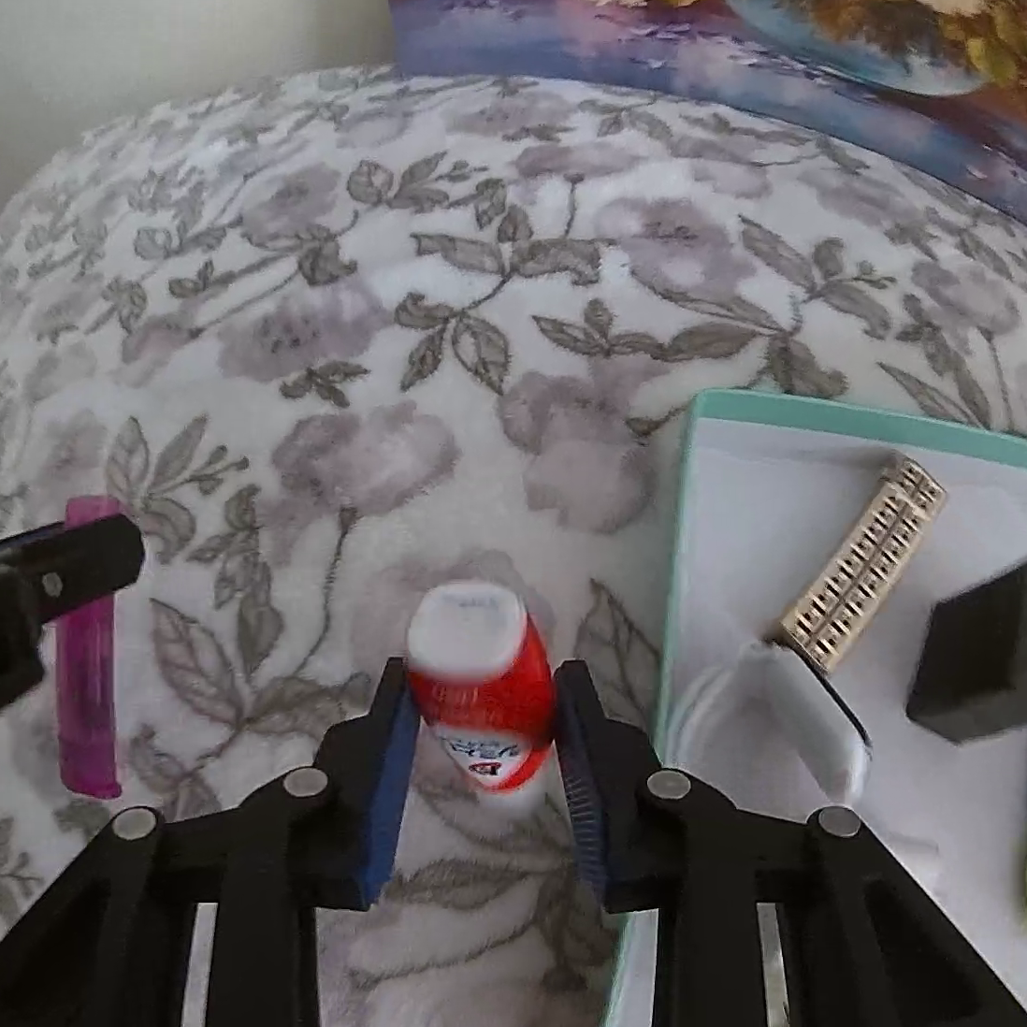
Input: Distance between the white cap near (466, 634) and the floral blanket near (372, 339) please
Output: approximately 16.2 centimeters
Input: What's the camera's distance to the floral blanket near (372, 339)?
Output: approximately 22.1 centimeters
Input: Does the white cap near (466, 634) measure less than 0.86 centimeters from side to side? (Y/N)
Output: N
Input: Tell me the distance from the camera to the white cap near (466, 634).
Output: approximately 9.5 centimeters
